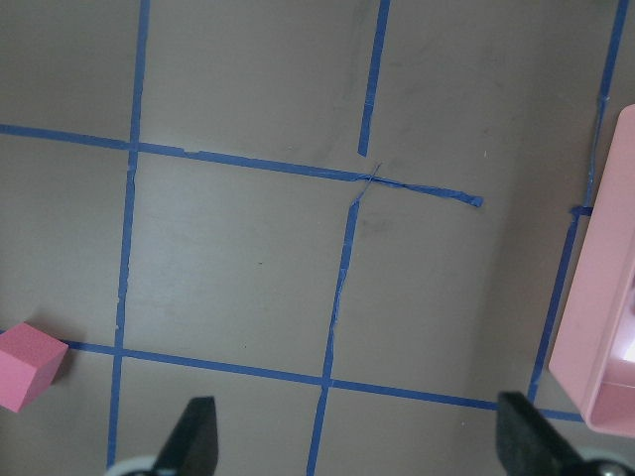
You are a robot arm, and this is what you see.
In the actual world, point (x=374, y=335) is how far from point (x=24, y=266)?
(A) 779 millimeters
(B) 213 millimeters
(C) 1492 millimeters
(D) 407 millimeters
D
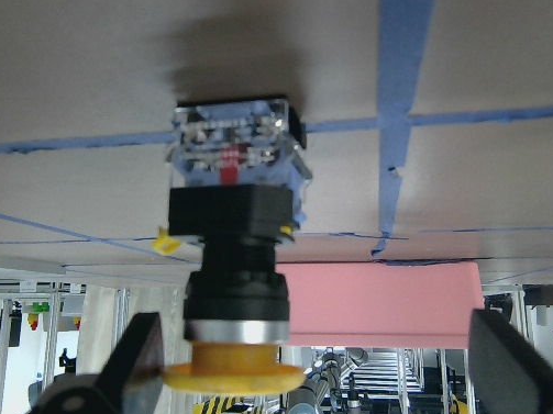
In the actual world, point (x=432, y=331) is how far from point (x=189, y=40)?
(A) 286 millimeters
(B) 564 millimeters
B
